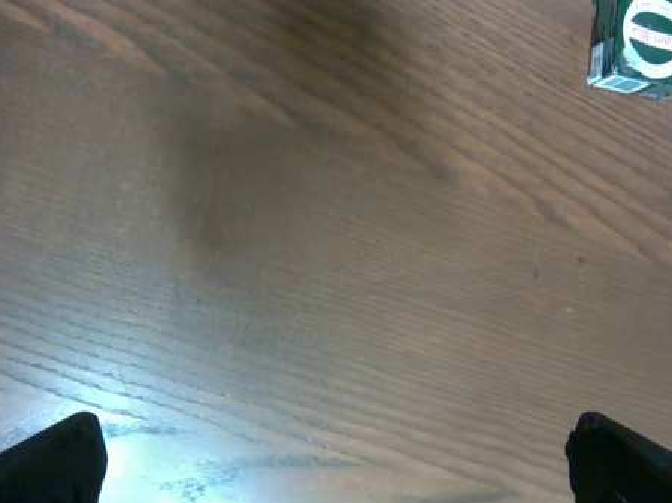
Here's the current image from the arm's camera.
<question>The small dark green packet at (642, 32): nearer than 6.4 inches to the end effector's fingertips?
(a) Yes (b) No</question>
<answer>(b)</answer>
